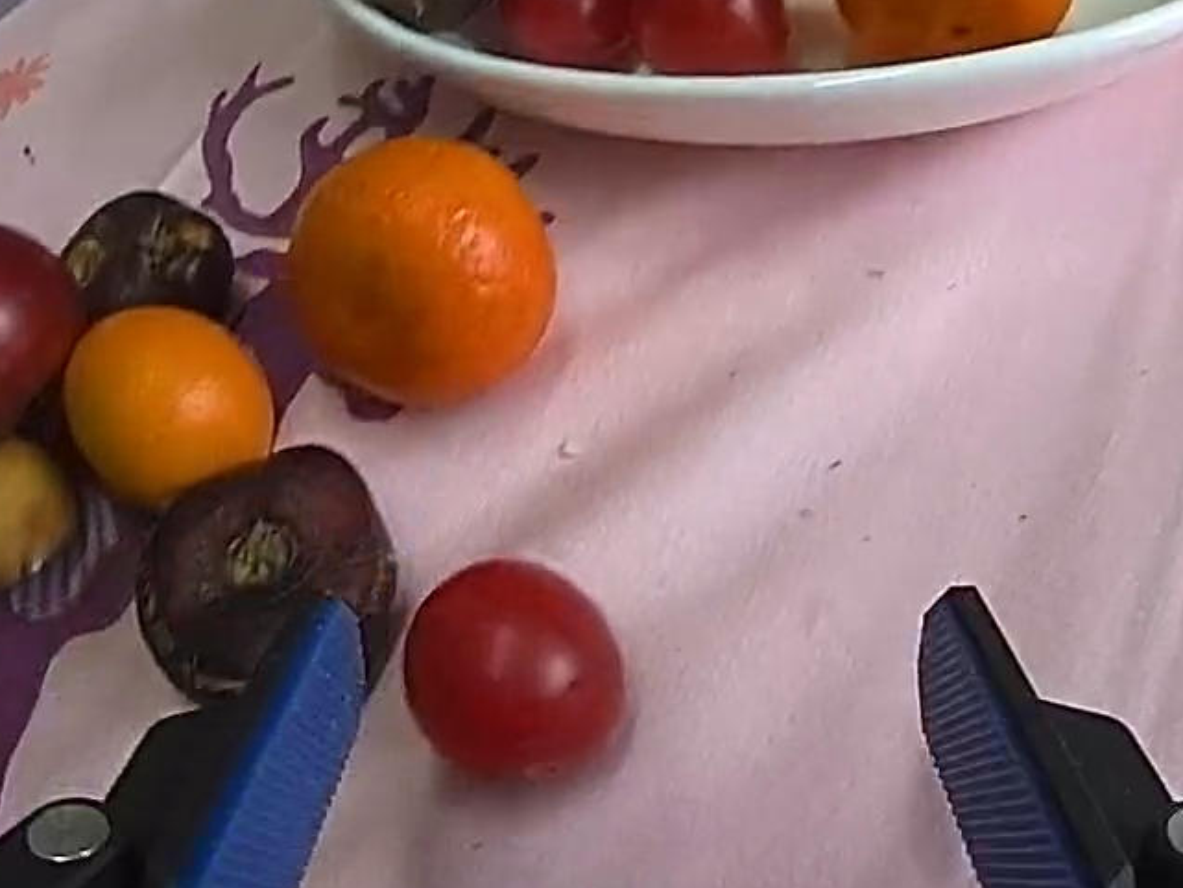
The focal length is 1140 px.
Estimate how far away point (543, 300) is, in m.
0.183
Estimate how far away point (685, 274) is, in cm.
20.5
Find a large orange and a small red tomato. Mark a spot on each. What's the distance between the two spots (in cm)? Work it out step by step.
Large orange: pixel (416, 259), depth ≈ 17.1 cm
Small red tomato: pixel (508, 667), depth ≈ 13.7 cm
Difference in the image plane ≈ 5.6 cm
Depth difference = 17.1 − 13.7 = 3.4 cm
Total distance = √(difference in the image plane² + depth difference²) = √(5.6² + 3.4²) = 6.6 cm
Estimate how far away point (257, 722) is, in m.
0.091
